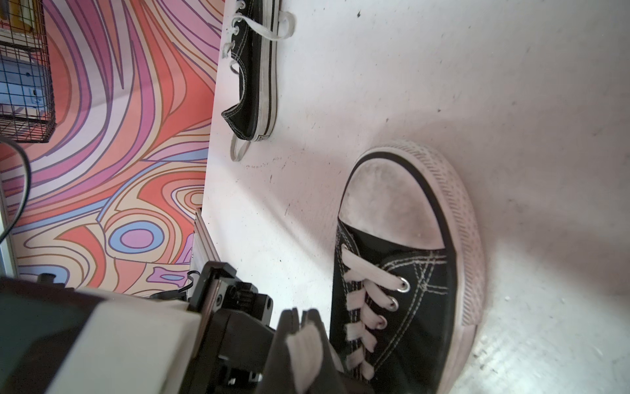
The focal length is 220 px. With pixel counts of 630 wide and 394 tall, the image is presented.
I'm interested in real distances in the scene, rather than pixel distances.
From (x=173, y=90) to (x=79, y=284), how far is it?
505mm

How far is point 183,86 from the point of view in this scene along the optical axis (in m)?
0.521

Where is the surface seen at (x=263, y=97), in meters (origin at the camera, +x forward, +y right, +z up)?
(0.279, -0.052, 0.117)

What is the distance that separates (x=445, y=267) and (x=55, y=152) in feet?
2.221

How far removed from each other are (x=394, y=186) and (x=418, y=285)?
0.052 meters

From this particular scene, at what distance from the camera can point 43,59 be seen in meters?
0.351

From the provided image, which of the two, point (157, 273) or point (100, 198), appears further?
point (157, 273)

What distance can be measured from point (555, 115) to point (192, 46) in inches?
24.22

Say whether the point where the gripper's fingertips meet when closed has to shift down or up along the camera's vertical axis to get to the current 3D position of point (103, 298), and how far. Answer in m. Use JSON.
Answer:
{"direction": "up", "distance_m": 0.027}

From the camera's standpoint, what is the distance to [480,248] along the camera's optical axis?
0.112m

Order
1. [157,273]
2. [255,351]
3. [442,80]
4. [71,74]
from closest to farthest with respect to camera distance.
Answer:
[255,351] → [442,80] → [71,74] → [157,273]

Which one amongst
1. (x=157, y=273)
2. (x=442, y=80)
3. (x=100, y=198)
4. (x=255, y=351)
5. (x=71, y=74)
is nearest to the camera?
(x=255, y=351)

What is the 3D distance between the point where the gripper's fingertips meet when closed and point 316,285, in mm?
140

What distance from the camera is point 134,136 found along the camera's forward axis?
1.658ft

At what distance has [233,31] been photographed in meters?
0.268

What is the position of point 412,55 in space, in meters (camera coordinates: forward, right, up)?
(0.148, 0.073, 0.089)

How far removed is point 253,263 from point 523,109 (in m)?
0.334

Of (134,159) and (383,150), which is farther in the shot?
(134,159)

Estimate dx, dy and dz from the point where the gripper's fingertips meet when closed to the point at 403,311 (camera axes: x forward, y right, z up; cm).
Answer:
(3.3, 5.7, -1.1)

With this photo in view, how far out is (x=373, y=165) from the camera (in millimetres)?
133

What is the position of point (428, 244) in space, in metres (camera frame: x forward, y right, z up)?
(0.114, 0.064, -0.023)

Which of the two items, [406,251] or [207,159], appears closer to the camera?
[406,251]

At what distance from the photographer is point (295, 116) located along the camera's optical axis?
25.8 centimetres

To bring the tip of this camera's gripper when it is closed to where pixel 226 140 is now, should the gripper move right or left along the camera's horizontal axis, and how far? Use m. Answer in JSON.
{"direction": "left", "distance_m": 0.159}

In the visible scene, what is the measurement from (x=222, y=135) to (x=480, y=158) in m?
0.456

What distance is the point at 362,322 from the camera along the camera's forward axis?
5.53 inches

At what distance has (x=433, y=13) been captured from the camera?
13.8 centimetres
